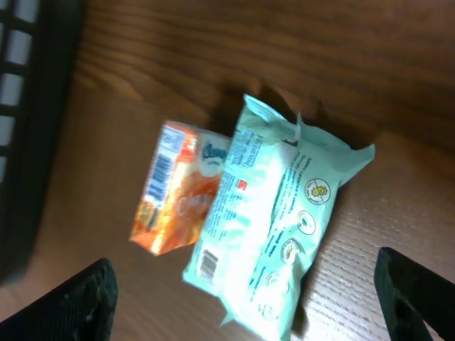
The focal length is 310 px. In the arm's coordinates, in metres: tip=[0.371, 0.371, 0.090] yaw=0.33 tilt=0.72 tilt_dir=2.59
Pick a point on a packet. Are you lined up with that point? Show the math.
Packet: pixel (290, 166)
Spot straight below the gripper: (306, 251)
Error right in the picture ≈ -0.006 m
Error up in the picture ≈ 0.043 m
Picture right, in the arm's axes = (cos(yaw), sin(yaw)) = (cos(0.33), sin(0.33)) = (0.946, 0.324)
Picture up, in the arm's axes = (-sin(yaw), cos(yaw)) = (-0.324, 0.946)
Move = error right × picture right + error up × picture up = -0.006 × (0.946, 0.324) + 0.043 × (-0.324, 0.946) = (-0.020, 0.039) m
Target = tip + move = (0.371, 0.371) + (-0.020, 0.039) = (0.351, 0.410) m
Distance to move = √((-0.020)² + 0.039²) = 0.044 m
Lined up (within 0.02 m)? 0.044 ≥ 0.02, so no
